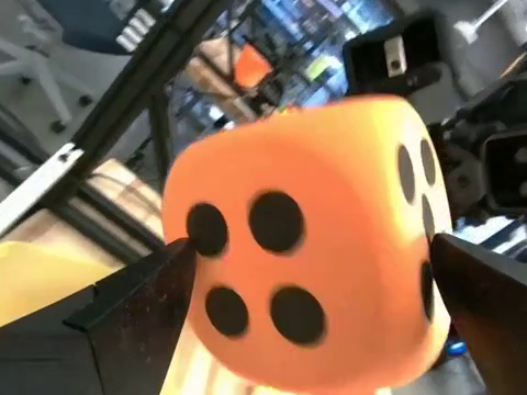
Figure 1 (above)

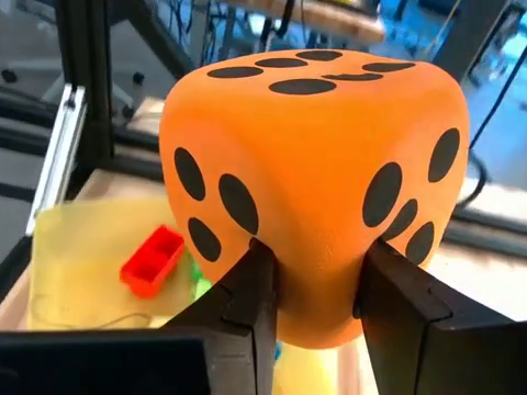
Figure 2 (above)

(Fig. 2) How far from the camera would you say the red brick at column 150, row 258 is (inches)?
Approx. 13.7 in.
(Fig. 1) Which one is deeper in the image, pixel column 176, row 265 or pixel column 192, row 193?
Pixel column 192, row 193.
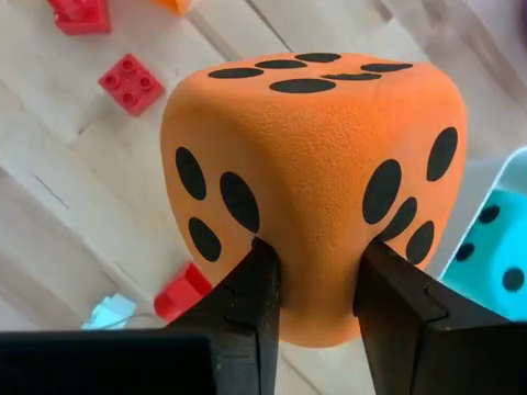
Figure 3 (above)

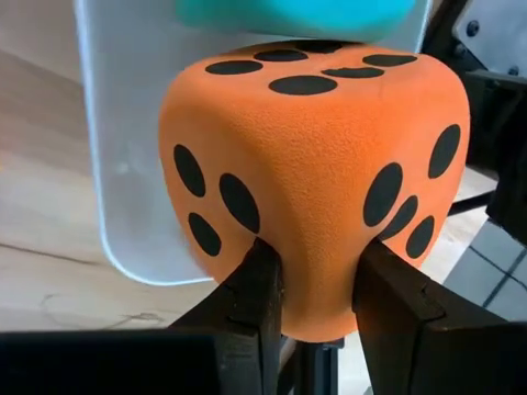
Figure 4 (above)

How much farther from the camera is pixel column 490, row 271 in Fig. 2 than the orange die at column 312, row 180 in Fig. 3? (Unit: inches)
15.5 in.
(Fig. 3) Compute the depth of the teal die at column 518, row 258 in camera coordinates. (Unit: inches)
Approx. 8.8 in.
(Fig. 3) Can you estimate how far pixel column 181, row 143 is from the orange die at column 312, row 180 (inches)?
Approx. 1.8 in.
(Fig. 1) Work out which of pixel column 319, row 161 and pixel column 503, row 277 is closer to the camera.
Pixel column 503, row 277.
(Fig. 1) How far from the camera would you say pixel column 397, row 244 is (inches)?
Approx. 3.7 in.
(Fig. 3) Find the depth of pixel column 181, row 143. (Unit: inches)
Approx. 4.1 in.
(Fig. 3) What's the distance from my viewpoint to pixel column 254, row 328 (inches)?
Approx. 2.4 in.
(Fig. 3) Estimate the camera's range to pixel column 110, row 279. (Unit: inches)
Approx. 11.3 in.
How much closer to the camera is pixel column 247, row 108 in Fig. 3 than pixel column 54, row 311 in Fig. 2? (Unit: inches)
9.2 in.
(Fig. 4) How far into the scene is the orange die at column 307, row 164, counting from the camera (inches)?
Approx. 3.1 in.
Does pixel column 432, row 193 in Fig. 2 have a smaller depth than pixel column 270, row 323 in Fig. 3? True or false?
False.
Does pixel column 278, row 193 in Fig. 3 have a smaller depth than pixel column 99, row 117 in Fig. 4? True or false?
True.
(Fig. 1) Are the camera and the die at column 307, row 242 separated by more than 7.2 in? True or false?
False.
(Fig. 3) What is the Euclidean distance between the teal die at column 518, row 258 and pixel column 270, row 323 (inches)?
Approx. 8.8 in.
